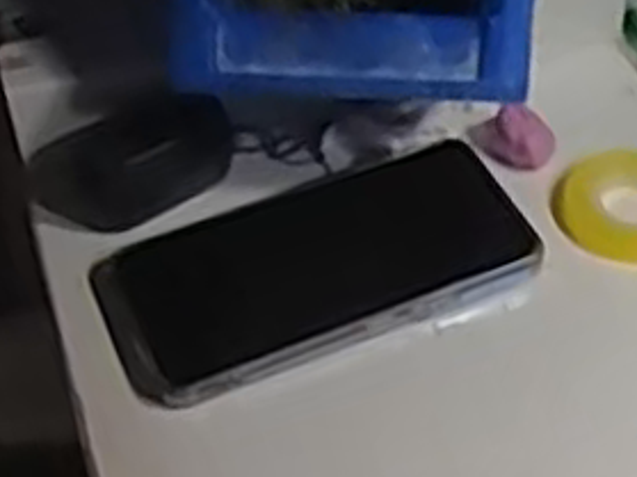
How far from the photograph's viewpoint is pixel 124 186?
50.1 cm

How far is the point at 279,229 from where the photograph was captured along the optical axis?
50.1 cm

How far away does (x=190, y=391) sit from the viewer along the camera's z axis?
1.515ft

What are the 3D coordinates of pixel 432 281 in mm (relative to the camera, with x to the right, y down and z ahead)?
(40, 15, 482)

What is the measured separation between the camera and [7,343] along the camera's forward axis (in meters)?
0.56

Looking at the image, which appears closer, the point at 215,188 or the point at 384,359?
the point at 384,359

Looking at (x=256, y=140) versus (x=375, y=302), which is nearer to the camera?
(x=375, y=302)

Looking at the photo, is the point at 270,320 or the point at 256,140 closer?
the point at 270,320

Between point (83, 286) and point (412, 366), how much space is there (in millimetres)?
124

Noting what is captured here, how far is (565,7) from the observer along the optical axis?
563 mm

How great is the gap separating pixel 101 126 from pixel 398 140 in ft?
0.37

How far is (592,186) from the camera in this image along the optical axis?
0.52 meters

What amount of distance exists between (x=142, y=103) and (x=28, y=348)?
120 mm

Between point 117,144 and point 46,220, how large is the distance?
0.129 ft

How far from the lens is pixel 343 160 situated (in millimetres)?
533

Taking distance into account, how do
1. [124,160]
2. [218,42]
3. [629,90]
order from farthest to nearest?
[629,90] > [124,160] > [218,42]

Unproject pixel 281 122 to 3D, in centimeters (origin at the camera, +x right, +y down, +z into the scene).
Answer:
(-1.4, -4.6, 54.2)

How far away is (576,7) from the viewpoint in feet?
1.85

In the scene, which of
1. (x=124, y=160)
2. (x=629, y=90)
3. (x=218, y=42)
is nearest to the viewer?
(x=218, y=42)

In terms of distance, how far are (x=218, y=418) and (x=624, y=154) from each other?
19.0cm

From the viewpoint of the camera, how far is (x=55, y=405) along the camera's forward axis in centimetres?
57.1

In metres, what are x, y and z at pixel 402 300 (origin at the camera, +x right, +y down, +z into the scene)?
(0.029, 0.021, 0.475)

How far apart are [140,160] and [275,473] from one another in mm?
126
